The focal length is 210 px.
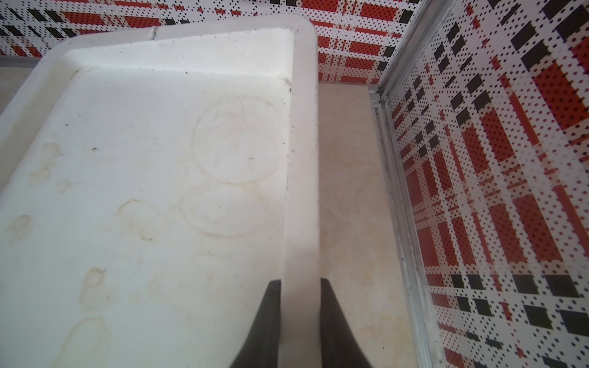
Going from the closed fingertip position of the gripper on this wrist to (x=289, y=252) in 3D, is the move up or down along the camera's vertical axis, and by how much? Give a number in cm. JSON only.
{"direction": "up", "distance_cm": 2.3}

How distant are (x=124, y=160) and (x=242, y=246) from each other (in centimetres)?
9.6

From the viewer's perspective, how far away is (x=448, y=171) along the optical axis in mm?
372

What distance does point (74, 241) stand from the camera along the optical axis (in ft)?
0.380

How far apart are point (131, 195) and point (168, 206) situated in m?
0.025

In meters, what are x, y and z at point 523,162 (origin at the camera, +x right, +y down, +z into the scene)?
(0.286, -0.023, 0.256)

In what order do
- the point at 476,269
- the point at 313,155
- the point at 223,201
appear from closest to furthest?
the point at 313,155
the point at 223,201
the point at 476,269

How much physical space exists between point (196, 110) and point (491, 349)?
1.524 ft

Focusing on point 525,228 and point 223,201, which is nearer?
point 223,201

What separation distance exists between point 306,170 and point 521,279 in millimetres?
341

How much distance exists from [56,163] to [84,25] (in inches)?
19.30

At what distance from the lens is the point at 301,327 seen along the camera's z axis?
0.248 feet

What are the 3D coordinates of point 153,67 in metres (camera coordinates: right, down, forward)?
(-0.110, -0.083, 0.161)

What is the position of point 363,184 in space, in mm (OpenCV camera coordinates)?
(145, 4, 428)

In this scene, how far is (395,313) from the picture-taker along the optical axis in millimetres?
348

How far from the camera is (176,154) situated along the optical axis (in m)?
0.135

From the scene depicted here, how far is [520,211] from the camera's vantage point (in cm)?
25.9

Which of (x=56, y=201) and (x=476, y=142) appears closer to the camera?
(x=56, y=201)

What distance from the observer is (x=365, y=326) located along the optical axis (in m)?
0.337

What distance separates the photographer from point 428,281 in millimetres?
413

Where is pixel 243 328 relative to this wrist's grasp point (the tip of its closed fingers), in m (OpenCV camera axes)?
(-0.025, 0.017, 0.007)

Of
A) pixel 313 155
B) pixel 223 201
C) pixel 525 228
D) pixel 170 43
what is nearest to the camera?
pixel 313 155

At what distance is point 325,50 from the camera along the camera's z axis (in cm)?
47.5

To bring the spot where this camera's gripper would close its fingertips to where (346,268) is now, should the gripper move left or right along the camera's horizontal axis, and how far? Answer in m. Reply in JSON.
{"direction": "right", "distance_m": 0.094}

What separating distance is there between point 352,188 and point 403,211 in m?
0.132

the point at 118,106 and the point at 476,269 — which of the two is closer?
the point at 118,106

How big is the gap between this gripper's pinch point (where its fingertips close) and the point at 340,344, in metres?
0.038
